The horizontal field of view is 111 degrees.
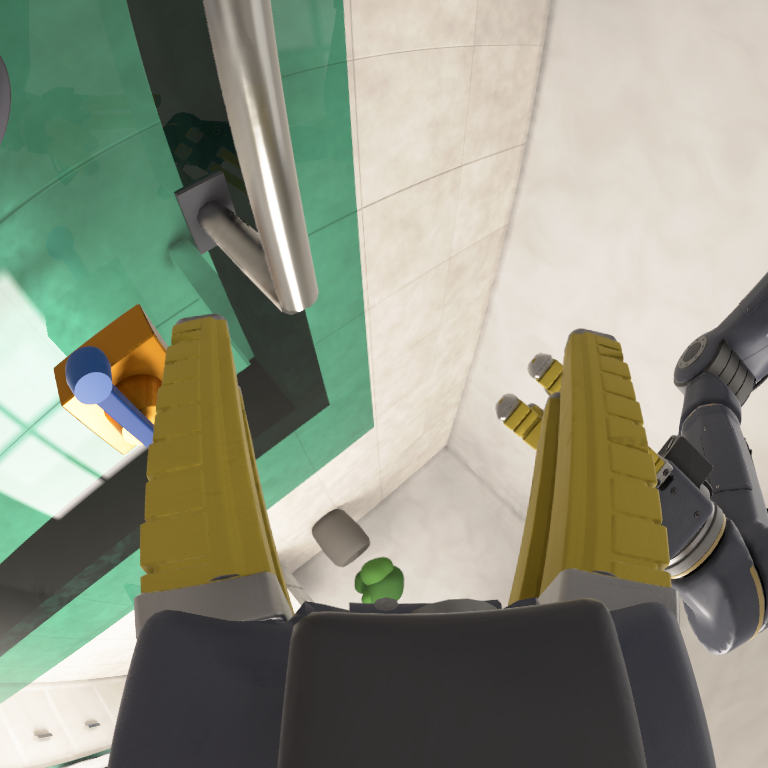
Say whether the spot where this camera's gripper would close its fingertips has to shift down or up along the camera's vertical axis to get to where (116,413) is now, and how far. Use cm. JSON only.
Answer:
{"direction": "down", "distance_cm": 2.5}

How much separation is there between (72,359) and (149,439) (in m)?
0.086

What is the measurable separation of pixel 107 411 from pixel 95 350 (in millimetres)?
39

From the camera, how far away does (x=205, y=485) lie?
7.1 centimetres

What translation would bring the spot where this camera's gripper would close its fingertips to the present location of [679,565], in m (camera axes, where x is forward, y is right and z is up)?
(0.045, 0.191, -0.127)

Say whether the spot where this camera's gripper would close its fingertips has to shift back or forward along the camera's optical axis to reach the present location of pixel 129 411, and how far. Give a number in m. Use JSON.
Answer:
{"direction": "forward", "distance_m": 0.067}

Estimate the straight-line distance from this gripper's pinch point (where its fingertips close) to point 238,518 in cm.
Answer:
9.2

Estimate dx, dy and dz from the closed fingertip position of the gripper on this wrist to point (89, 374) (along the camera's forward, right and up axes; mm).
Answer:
(27, -166, -1)

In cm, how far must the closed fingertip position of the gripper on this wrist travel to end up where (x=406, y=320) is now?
218.0

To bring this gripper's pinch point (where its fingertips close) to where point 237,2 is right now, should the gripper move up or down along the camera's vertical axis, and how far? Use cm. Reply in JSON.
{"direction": "up", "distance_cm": 12.0}

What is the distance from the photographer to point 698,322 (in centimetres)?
162.3

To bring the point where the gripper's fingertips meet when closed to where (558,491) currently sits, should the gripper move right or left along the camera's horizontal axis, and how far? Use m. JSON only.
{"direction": "right", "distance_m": 0.035}

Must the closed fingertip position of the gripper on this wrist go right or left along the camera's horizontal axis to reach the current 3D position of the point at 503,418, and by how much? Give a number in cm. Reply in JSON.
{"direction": "right", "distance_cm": 6.0}

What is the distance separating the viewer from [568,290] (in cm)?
228.5

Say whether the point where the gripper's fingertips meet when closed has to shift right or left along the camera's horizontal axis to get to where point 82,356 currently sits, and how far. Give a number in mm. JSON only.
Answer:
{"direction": "left", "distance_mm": 175}

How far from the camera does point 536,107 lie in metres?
1.632

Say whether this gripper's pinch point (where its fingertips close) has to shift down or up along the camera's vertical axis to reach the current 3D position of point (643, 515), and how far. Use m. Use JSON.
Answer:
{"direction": "down", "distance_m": 0.034}

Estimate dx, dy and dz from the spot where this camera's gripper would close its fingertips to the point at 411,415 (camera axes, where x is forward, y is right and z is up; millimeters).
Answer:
(3350, 239, -286)

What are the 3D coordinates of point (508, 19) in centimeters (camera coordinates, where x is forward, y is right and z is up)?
(110.5, 52.8, 154.5)
